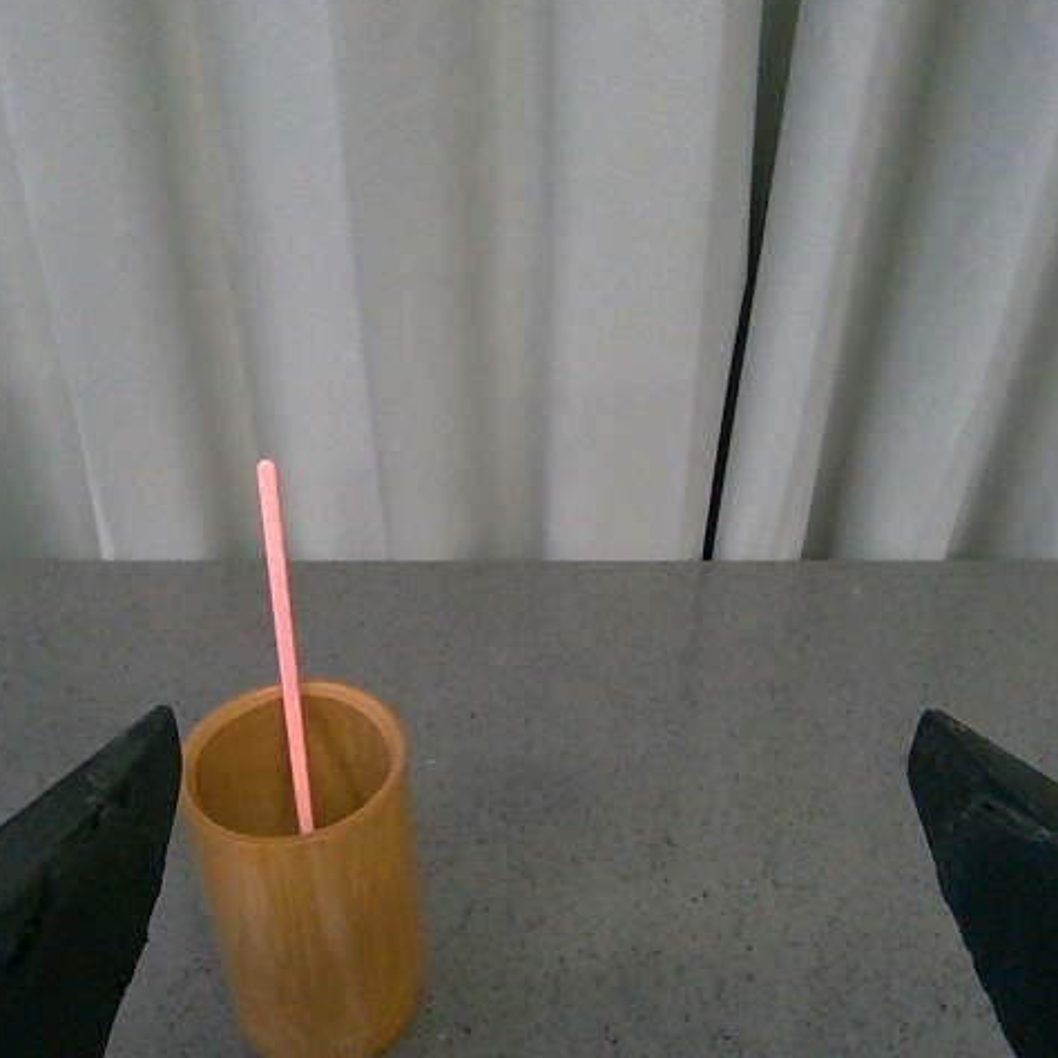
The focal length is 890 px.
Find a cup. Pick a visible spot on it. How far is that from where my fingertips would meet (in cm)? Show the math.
Where the fingertips would meet: at (523, 734), depth ≈ 10.0 cm
Cup: at (311, 911), depth ≈ 28.5 cm
Ahead = object depth − fingertip depth = 28.5 − 10.0 = 18.5 cm
Right of the fingertips ≈ -5.4 cm
Down from the fingertips ≈ 9.9 cm
Total distance = √(ahead² + right² + down²) = √(18.5² + (-5.4)² + 9.9²) = 21.7 cm
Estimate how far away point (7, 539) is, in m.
0.70
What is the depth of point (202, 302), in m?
0.59
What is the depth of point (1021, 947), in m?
0.08
